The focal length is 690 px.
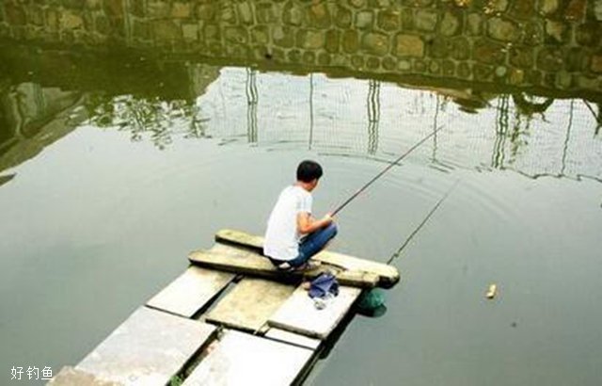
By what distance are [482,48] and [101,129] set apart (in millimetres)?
7374

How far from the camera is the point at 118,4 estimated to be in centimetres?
1570

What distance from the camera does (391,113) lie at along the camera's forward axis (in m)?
11.5

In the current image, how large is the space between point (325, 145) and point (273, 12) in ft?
18.6

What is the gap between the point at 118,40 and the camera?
15672 mm

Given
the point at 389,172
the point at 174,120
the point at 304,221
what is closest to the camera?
the point at 304,221

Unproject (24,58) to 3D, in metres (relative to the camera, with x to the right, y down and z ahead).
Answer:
(-5.88, -2.85, 14.75)

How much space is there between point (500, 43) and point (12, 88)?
939cm

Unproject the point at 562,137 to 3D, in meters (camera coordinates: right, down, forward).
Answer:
(3.96, -0.83, 10.48)

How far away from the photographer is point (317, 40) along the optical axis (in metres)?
14.4

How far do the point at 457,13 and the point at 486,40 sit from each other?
770 millimetres

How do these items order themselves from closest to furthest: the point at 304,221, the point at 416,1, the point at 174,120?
the point at 304,221 → the point at 174,120 → the point at 416,1

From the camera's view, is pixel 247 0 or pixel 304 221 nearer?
pixel 304 221

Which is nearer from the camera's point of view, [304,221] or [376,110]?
[304,221]

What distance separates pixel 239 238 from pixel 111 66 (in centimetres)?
798

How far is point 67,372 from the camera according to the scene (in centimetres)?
548

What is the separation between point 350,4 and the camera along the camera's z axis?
14.2 m

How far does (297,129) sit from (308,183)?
14.6 feet

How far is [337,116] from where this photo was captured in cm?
1123

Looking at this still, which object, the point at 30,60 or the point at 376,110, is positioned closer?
the point at 376,110

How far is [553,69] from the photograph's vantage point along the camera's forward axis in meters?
13.0

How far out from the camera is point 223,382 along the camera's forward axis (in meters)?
5.46

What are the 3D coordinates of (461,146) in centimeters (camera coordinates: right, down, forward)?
(235, -68, 1013)
